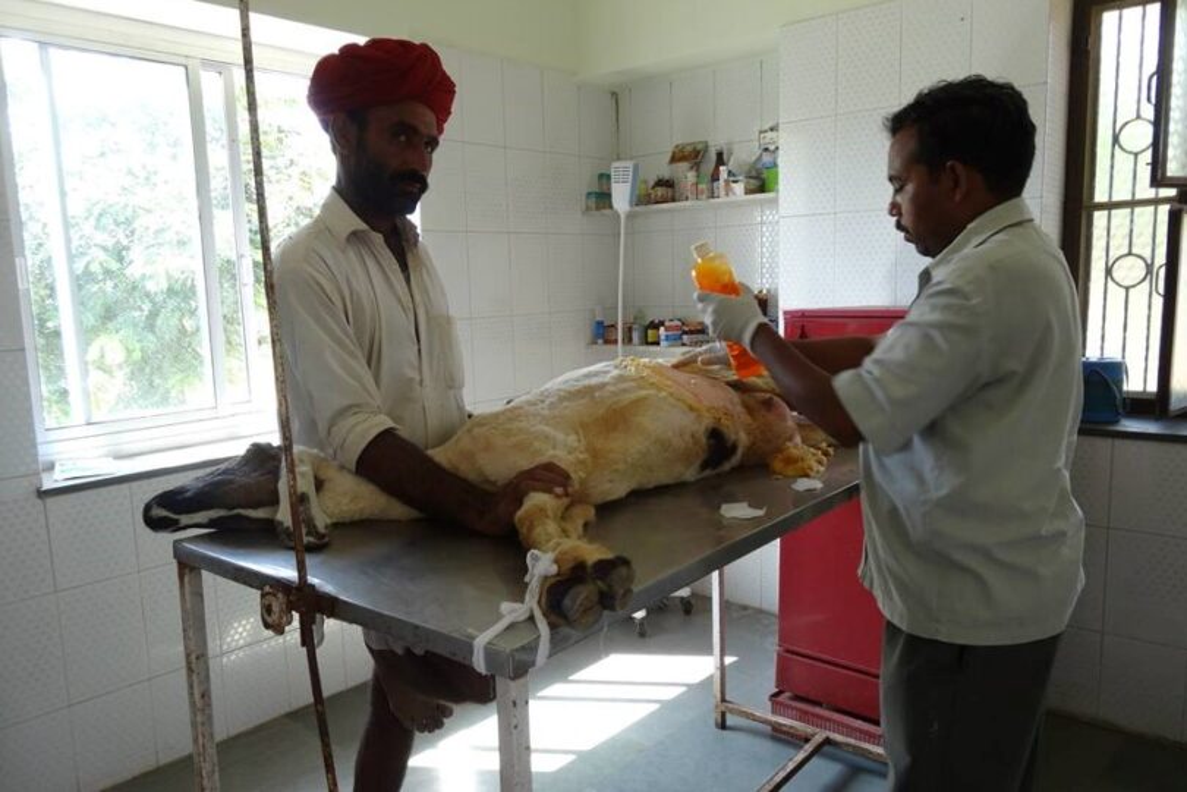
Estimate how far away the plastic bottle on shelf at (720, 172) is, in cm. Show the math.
Edge pixels: (718, 147), (720, 198)
Physical span ≈ 18.6 cm
Apparent span = √((720 − 718)² + (198 − 147)²) = 51 px
Focal length ≈ 870 px
Depth = focal length × physical span / apparent span = 870 × 18.6 / 51 = 317.3 cm
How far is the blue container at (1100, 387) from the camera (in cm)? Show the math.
Edge pixels: (1104, 357), (1103, 425)
Physical span ≈ 18.8 cm
Apparent span = √((1104 − 1103)² + (425 − 357)²) = 68 px
Depth = focal length × physical span / apparent span = 870 × 18.8 / 68 = 240.5 cm
